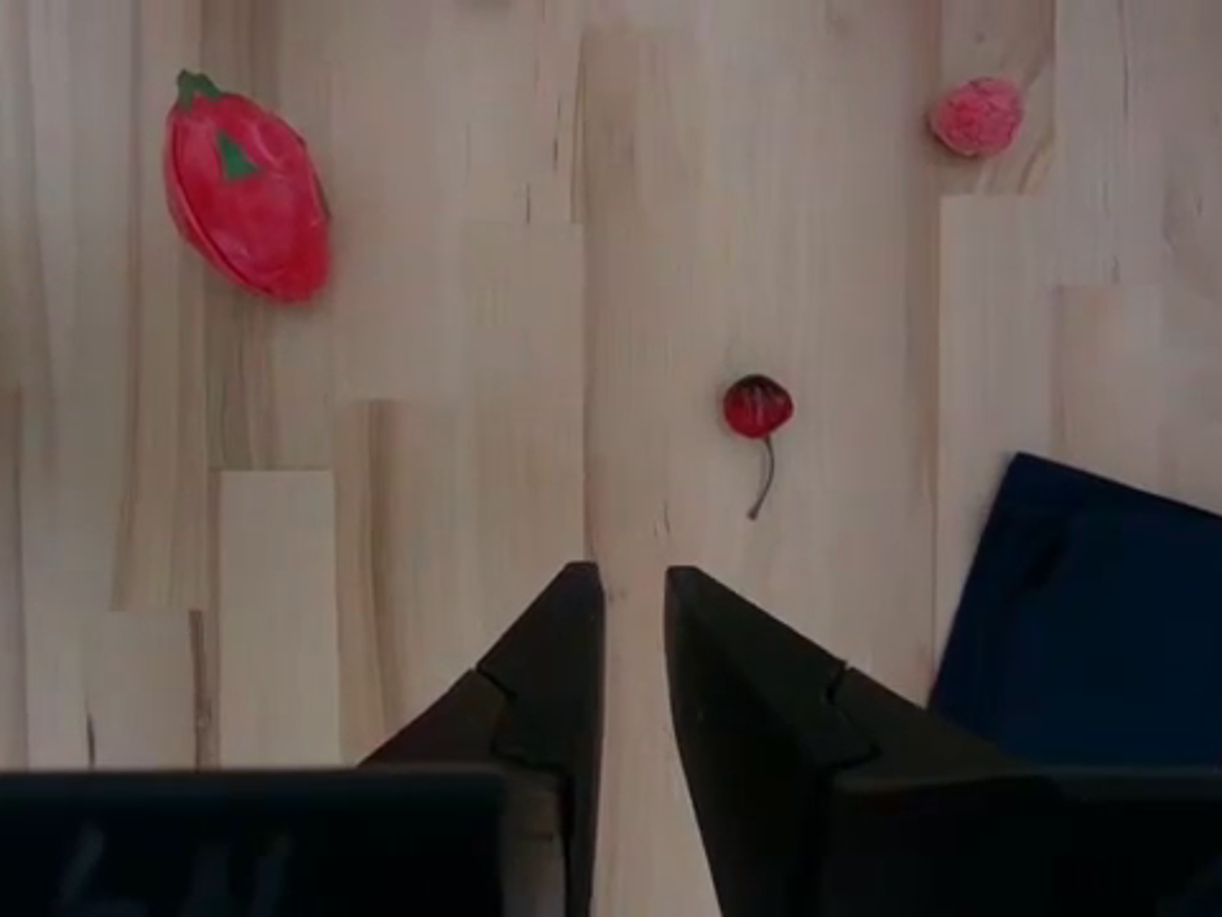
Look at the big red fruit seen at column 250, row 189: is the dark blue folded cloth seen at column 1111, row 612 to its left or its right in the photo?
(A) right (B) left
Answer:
A
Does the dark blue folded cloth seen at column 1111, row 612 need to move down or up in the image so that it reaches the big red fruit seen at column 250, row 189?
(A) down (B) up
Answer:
B
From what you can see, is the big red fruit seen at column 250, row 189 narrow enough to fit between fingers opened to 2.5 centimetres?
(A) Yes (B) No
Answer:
B
